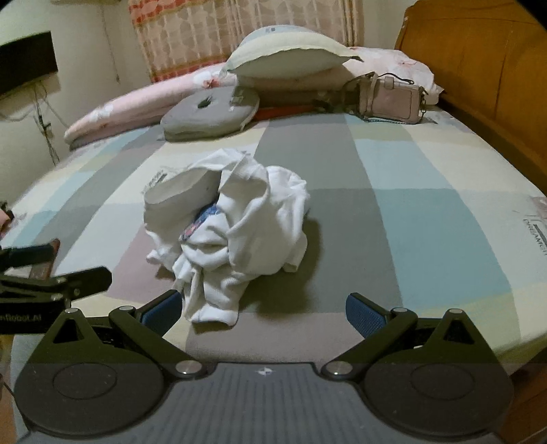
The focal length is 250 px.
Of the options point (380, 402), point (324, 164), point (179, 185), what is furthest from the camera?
point (324, 164)

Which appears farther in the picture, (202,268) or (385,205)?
(385,205)

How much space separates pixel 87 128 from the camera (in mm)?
1045

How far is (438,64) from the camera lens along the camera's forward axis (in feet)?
2.48

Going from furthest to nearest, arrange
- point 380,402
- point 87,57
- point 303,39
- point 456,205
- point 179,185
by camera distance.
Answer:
point 87,57, point 303,39, point 456,205, point 179,185, point 380,402

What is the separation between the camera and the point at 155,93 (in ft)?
2.96

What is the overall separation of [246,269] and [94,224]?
42.0cm

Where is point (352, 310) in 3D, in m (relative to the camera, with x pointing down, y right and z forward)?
(0.039, 0.045, 0.122)

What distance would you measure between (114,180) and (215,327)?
568 millimetres

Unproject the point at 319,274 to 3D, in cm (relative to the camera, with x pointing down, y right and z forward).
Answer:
(4.8, 6.5, 29.9)

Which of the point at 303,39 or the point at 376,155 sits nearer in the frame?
the point at 376,155

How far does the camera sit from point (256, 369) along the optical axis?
5.6 cm

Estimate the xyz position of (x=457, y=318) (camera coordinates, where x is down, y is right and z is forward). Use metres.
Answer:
(0.030, 0.069, 0.069)

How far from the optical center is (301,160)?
520 mm

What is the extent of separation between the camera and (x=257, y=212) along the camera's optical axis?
216 mm

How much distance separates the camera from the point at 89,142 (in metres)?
1.11

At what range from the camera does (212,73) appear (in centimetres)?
84.0

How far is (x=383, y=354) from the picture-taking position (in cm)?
6.3

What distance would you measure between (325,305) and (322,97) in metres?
0.77

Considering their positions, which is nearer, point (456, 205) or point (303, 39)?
point (456, 205)

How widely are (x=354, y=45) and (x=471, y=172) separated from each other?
2167 millimetres

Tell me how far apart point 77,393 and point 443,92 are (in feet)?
4.15

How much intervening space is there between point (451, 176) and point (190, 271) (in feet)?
1.68
